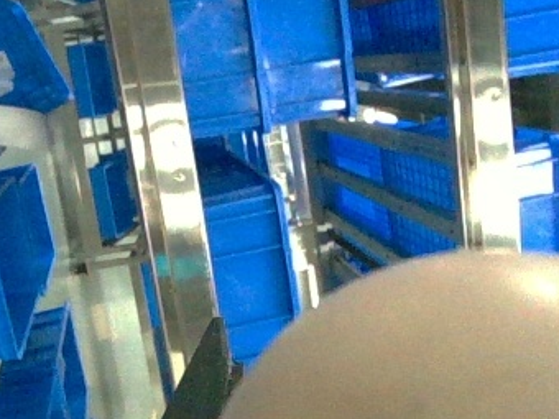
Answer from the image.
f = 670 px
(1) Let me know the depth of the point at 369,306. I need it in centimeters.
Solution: 7.9 centimetres
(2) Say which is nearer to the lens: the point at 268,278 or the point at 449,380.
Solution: the point at 449,380
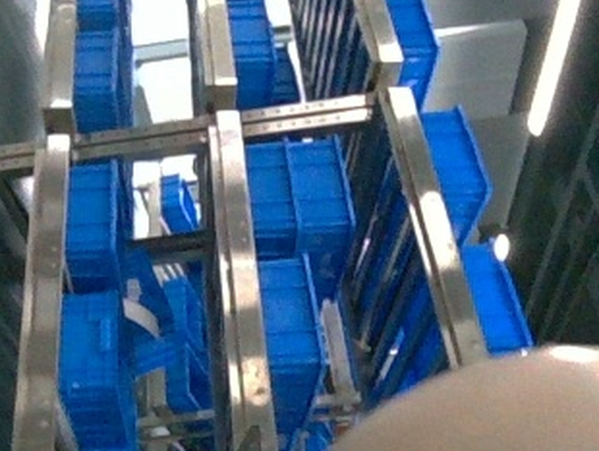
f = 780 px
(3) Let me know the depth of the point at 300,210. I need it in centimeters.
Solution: 227.4 centimetres
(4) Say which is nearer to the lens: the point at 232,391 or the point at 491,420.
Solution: the point at 491,420
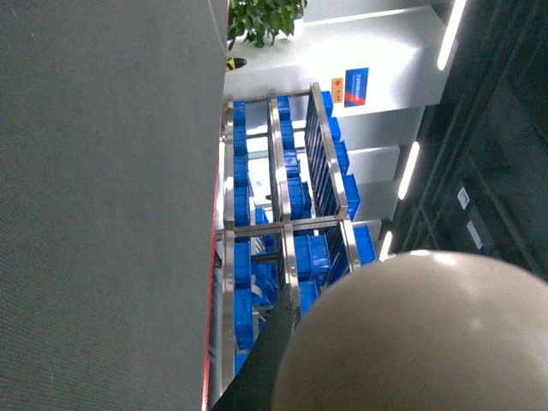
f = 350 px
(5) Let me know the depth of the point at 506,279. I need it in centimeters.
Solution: 7.5 centimetres
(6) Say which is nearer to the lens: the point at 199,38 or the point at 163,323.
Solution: the point at 163,323
